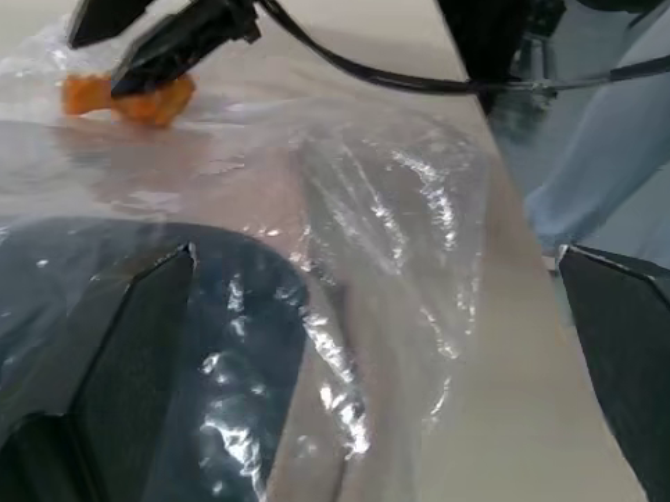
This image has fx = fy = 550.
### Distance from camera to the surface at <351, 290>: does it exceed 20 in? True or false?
false

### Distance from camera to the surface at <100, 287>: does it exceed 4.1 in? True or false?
false

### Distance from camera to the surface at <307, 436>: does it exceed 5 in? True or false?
true

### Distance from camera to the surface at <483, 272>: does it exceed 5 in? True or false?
true

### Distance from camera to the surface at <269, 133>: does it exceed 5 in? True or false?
true

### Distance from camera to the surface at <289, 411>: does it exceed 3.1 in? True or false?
true

